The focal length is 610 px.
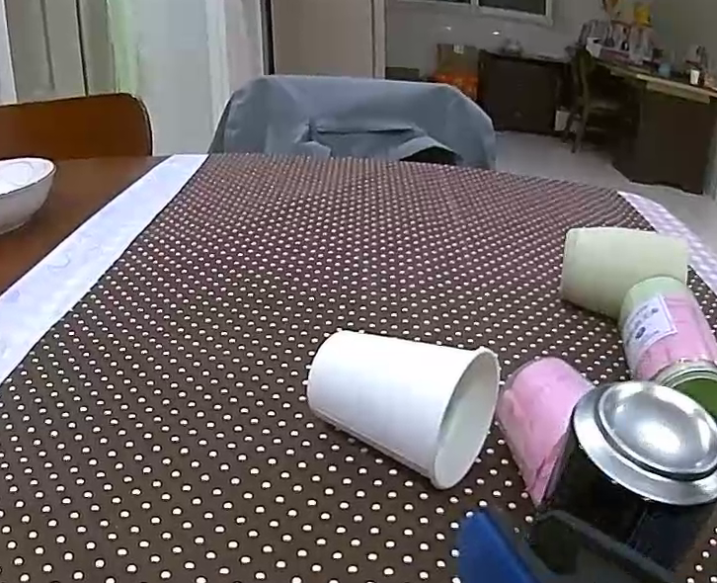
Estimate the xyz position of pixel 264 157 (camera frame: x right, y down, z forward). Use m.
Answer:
(-0.132, -0.196, 0.865)

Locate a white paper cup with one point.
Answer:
[403, 405]

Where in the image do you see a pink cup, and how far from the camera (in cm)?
(540, 430), 29.5 cm

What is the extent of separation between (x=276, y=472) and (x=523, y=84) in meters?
4.704

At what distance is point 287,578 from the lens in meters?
0.246

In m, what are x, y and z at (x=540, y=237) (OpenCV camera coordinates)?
(0.200, -0.060, 0.640)

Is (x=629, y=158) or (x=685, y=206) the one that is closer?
(x=685, y=206)

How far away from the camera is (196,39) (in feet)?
7.409

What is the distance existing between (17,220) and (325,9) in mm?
3451

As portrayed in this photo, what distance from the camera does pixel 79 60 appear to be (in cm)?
216.2

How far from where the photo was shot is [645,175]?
3658mm

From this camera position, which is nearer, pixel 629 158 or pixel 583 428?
pixel 583 428

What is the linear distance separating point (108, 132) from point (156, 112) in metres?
1.473

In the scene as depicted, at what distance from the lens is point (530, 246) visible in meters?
0.616

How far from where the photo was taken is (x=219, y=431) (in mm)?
334

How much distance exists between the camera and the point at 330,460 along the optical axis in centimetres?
32.1

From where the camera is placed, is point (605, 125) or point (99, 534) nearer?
point (99, 534)

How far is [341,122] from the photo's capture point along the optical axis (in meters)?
1.084

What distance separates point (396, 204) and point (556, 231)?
0.187 m
